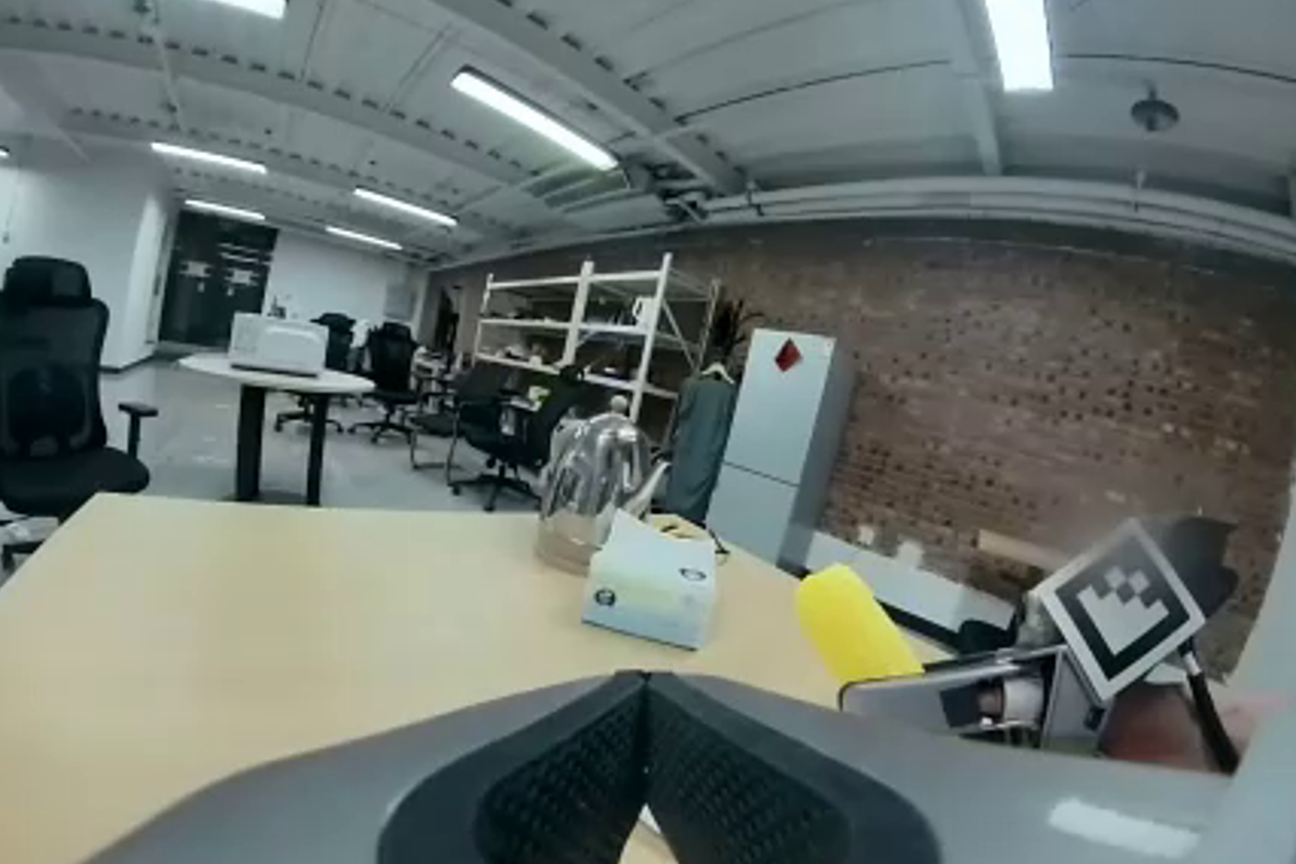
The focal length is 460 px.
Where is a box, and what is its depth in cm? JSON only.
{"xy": [652, 585], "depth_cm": 45.5}
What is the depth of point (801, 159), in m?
2.78
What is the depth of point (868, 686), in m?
0.22
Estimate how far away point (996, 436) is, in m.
2.17
